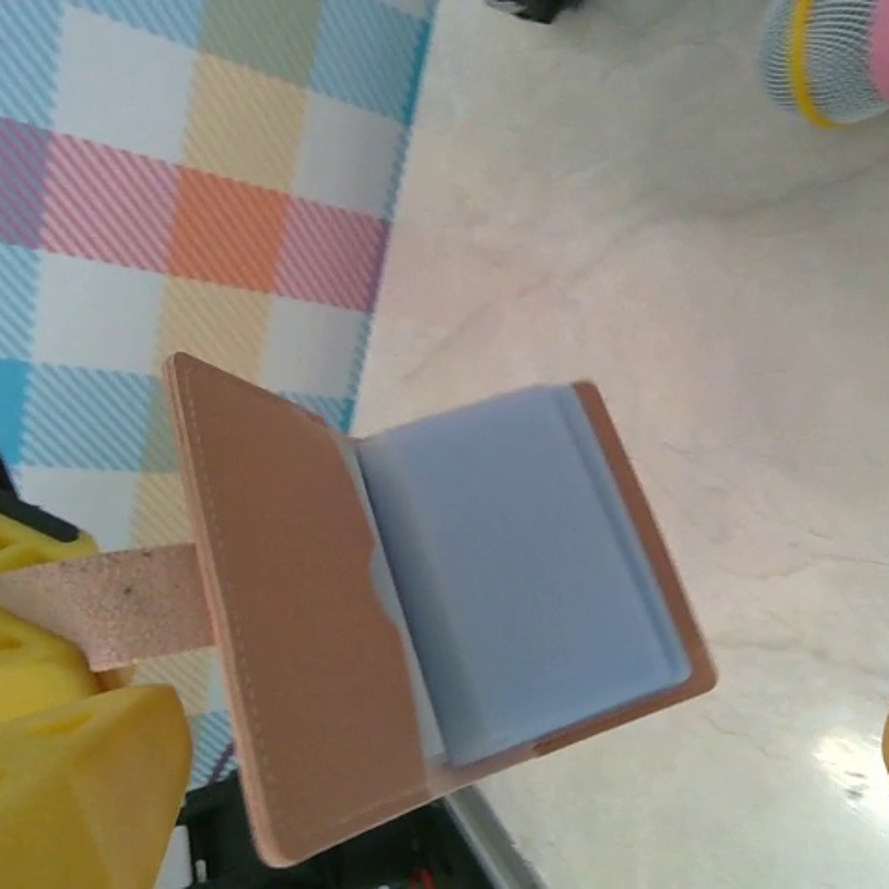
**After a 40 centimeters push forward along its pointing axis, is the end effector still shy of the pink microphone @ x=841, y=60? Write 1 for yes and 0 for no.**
0

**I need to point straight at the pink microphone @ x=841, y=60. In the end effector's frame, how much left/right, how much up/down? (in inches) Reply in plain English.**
To center the pink microphone @ x=841, y=60 on the tool axis, the gripper moves 3.9 inches to the right and 3.2 inches up.

